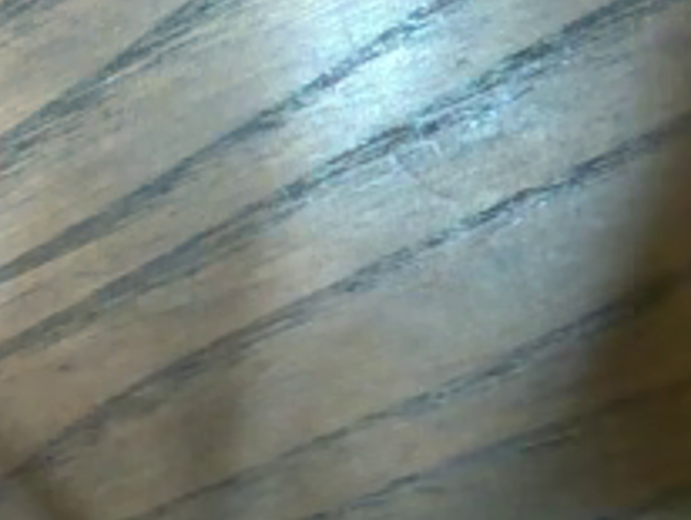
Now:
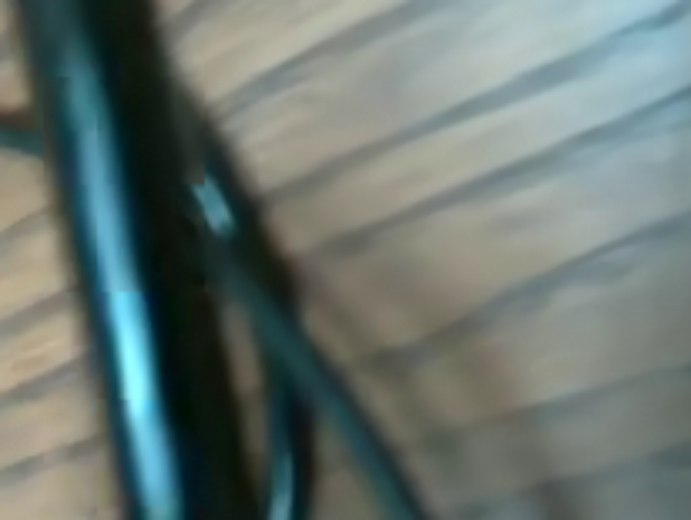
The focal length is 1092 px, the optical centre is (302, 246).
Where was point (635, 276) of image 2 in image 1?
[171, 406]
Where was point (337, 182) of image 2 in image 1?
out of view
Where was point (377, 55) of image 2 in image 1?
out of view
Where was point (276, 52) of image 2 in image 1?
out of view
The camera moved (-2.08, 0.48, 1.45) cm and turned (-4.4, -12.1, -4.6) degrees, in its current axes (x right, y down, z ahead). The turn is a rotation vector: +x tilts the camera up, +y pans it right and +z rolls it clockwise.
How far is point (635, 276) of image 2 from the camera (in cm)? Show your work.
Same point in image 1: (171, 406)
Lens distortion: small
With the camera's turn undone = (171, 406) rotated by (4.4, 12.1, 4.6) degrees = (394, 319)
Parallax in x = 394 - 635 = -241 px
Pixels from centre = 394 - 302 = 92 px
Depth = (focal length * move right - pixels from centre * move ahead) / parallax = (1092 * (-2.08) - 92 * 1.45) / (-241) = (-2271.36 - 133.4) / (-241) = -2404.76 / (-241) = 10.0 cm
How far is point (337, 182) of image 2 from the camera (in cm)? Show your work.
Same point in image 1: out of view, so can't triangulate
Depth by eye ~ 11.2 cm
